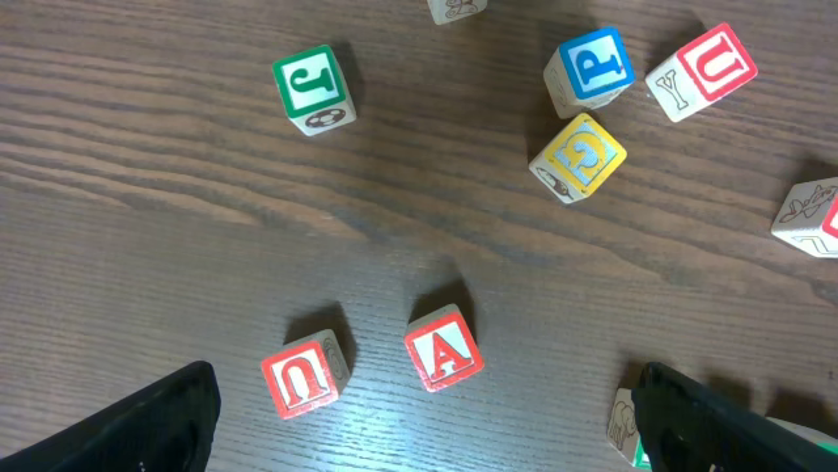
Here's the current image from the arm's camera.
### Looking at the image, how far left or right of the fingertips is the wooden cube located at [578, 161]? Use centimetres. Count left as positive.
-7.4

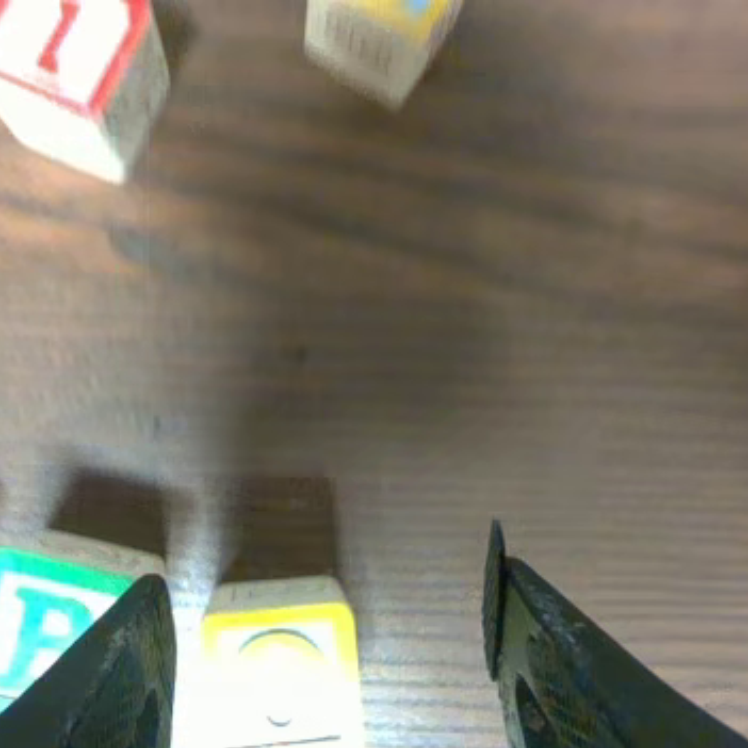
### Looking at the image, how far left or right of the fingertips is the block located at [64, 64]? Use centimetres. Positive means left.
5.3

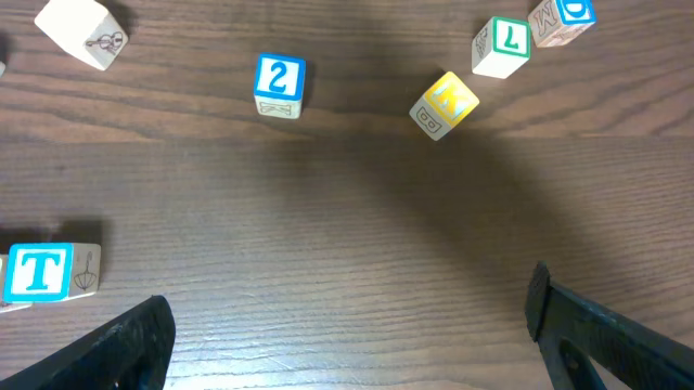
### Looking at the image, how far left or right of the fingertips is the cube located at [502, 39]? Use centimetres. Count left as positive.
-11.3

